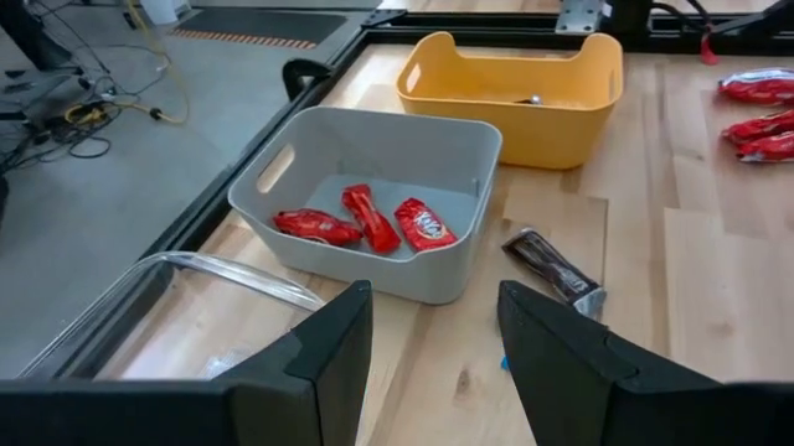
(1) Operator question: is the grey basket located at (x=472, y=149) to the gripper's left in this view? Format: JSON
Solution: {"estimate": false}
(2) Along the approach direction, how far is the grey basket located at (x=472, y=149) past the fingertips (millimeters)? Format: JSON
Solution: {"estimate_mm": 250}
